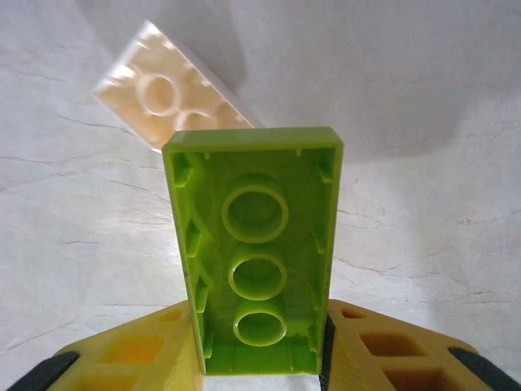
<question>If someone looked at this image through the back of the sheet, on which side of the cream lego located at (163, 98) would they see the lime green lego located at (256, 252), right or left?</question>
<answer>left</answer>
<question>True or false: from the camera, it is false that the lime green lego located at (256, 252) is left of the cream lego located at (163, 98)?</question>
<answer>true</answer>
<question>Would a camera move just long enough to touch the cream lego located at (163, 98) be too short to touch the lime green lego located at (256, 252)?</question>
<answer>no</answer>
